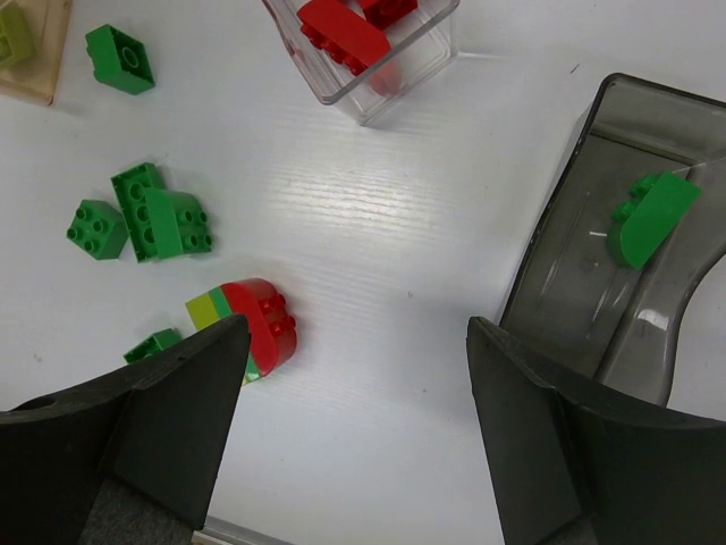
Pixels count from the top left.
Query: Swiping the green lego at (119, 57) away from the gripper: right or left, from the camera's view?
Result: left
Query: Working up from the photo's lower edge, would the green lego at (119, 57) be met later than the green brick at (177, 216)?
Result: yes
